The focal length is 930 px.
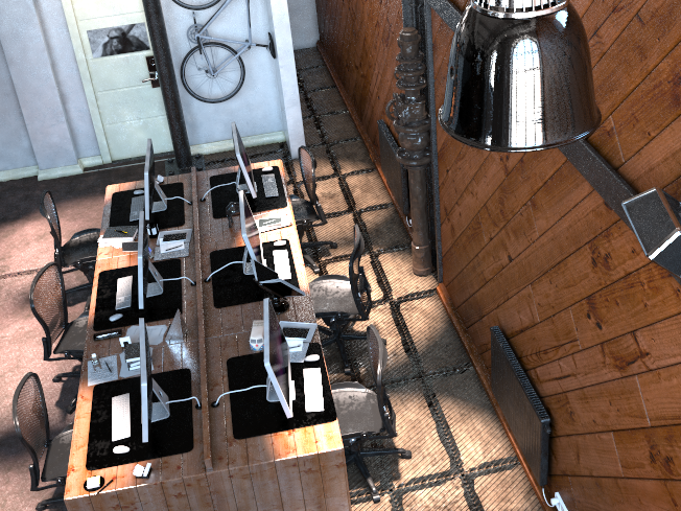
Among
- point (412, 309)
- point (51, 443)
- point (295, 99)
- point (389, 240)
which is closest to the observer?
point (51, 443)

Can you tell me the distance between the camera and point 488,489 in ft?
21.2

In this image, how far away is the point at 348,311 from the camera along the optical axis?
751 cm

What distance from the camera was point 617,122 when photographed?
161 inches

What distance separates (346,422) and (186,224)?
2.81 meters

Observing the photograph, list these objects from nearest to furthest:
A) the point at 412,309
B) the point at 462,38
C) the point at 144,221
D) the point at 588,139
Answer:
1. the point at 462,38
2. the point at 588,139
3. the point at 144,221
4. the point at 412,309

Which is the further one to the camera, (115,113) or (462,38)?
(115,113)

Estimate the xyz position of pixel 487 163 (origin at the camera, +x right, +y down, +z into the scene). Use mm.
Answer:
(998, -625, 6257)

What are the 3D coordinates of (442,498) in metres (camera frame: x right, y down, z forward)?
(0.70, 1.68, 6.42)

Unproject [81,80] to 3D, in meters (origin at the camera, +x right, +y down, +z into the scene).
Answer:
(-2.96, -2.00, 10.67)

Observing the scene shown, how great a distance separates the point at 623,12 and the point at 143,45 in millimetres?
7716

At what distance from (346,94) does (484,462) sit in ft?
21.7

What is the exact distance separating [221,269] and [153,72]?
13.0 ft

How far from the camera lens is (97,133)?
11.0 meters

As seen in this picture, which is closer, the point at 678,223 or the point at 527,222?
the point at 678,223

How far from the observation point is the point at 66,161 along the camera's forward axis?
11019mm

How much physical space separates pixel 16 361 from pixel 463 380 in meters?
3.88

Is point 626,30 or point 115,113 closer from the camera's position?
point 626,30

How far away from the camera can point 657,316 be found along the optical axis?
4.06 metres

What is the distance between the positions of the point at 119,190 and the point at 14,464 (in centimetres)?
298

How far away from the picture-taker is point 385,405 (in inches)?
251

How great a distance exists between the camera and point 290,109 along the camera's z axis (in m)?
10.6

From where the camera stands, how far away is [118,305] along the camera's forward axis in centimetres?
740
